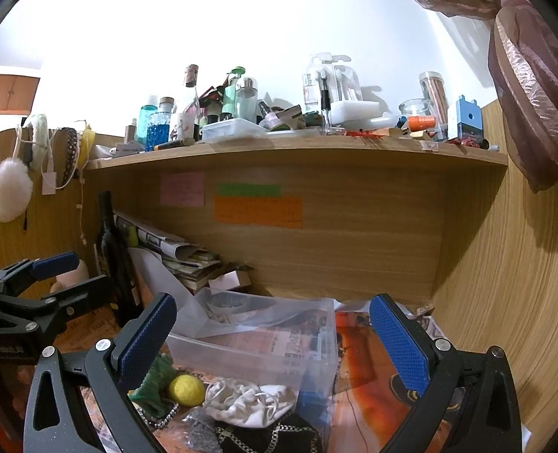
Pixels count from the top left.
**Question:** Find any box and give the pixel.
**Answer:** [256, 342]

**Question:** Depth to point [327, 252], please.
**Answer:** 47.5 centimeters

